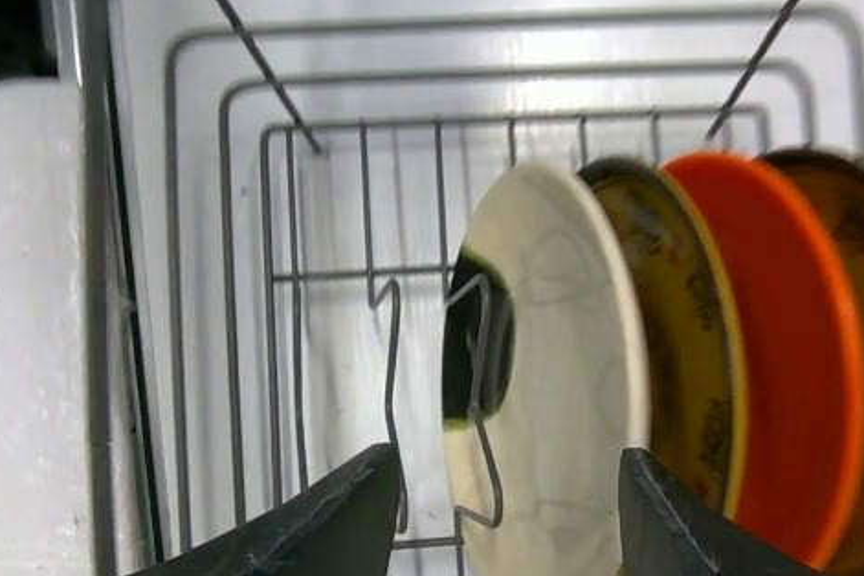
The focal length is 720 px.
Is the dish rack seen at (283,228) sitting left or right of the fingertips? Answer in JSON. -> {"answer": "left"}
Can you tell me the distance from the gripper's fingers to the cream plate seen at (560,237) (inches)? Answer in JSON. -> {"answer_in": 3.1}
What left-right shift would put the TCP in line with the orange plate seen at (797,301) (inches)? Answer in JSON. Count right as positive. -> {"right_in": 2.9}
Estimate depth: the dish rack. Answer in inches. Answer in JSON. -> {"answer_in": 12.1}
